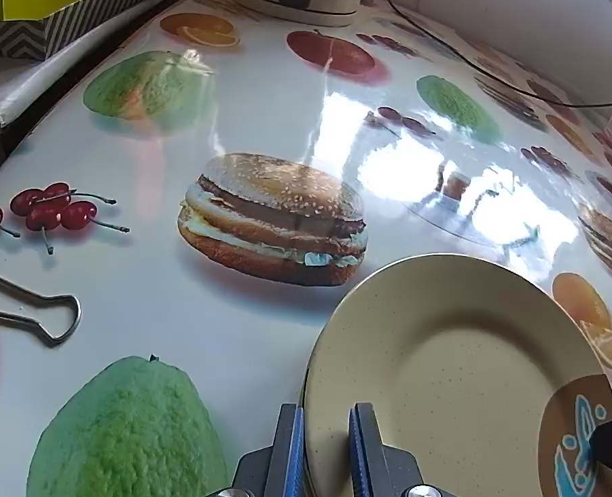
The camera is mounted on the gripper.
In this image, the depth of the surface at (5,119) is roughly 22.3 cm.
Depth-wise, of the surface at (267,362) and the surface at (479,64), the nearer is the surface at (267,362).
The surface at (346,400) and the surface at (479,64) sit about 52.0 cm from each other.
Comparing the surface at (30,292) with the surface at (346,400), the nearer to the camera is the surface at (346,400).
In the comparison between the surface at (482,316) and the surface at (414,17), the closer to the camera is the surface at (482,316).
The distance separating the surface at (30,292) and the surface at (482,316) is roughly 19.2 cm.
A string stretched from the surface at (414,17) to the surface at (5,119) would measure 54.1 cm.
